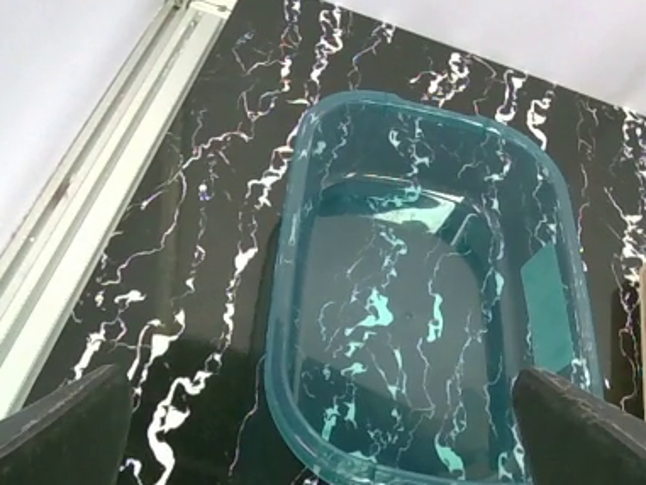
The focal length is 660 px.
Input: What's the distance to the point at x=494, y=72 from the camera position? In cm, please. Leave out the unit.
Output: 82.6
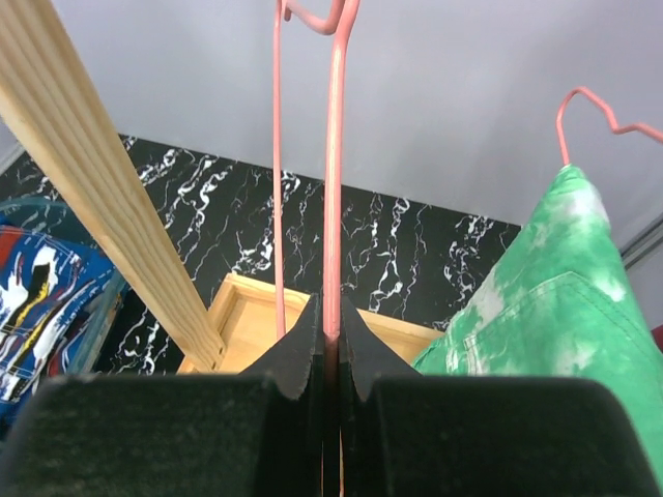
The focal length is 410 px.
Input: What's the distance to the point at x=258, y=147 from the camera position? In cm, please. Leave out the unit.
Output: 74.0
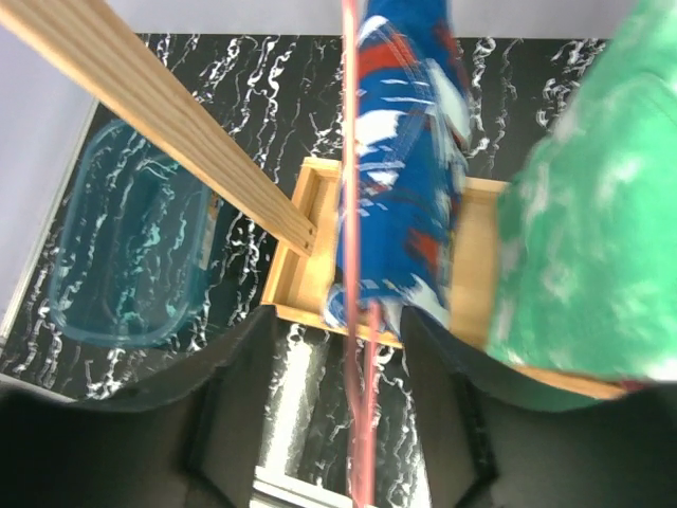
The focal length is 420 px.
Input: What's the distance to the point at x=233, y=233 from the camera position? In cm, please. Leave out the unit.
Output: 67.3
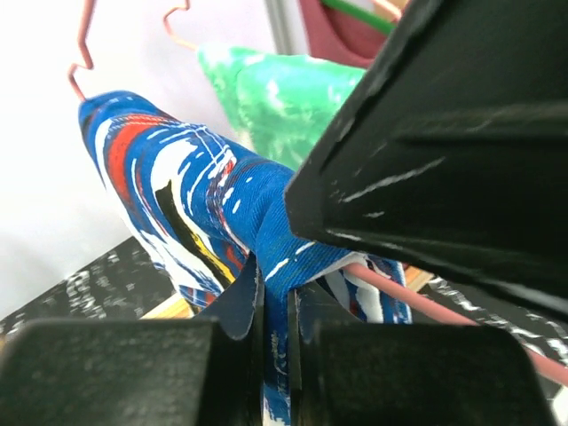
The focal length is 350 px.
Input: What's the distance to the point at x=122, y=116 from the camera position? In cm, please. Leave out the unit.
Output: 20.6
